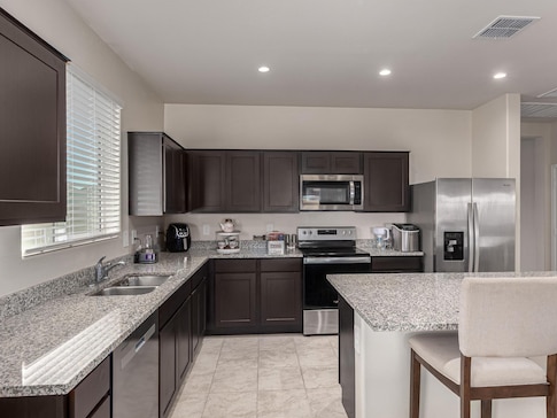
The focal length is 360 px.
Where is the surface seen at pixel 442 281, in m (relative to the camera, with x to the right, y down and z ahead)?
(1.07, 0.47, 2.34)

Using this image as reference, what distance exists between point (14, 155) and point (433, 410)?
2.15 metres

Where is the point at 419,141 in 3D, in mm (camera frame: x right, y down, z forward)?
(1866, -887, 4759)

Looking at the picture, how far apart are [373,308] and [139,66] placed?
2.92 metres

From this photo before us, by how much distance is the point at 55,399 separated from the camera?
111cm

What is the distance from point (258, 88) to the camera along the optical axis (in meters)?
3.92

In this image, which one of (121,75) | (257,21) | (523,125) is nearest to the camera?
(257,21)

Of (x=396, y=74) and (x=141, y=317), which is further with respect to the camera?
(x=396, y=74)

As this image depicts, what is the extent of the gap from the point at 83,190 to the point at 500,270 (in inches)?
160

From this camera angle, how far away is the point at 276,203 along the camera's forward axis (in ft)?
14.1

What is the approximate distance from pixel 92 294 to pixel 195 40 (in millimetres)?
1954

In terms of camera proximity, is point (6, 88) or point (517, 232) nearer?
point (6, 88)

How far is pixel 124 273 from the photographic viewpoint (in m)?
2.85

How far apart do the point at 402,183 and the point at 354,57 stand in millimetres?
1842

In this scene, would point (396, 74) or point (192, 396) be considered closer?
point (192, 396)

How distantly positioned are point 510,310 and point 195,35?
8.53 feet

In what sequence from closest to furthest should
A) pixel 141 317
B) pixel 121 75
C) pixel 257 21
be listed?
pixel 141 317 → pixel 257 21 → pixel 121 75

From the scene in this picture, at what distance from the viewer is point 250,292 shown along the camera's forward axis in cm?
397

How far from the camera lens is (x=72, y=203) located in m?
2.39

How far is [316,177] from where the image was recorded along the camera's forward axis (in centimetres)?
428

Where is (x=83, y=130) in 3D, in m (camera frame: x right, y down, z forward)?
(-1.33, -0.54, 2.50)

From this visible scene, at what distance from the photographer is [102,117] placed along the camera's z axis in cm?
283

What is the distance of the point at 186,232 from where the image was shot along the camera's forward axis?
4.21 meters
